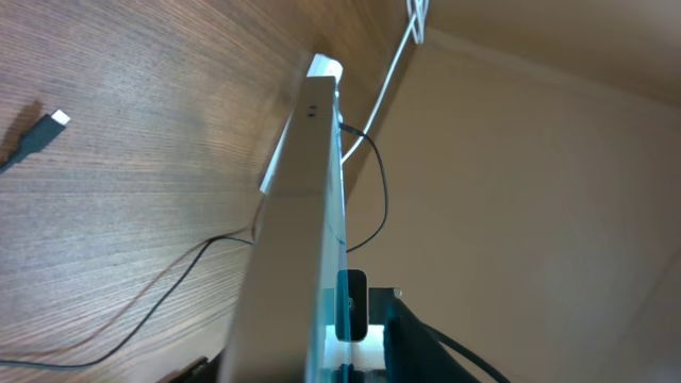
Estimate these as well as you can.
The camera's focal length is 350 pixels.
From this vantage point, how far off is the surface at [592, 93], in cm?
Around 68.5 centimeters.

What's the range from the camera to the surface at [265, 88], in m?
Maybe 0.388 meters.

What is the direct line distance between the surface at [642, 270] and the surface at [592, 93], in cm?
It comes to 36.3 centimeters.

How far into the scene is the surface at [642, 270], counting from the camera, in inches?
Estimated at 26.2 inches.

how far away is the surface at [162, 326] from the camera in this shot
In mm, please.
425 millimeters or so.

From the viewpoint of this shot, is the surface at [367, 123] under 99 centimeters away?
yes

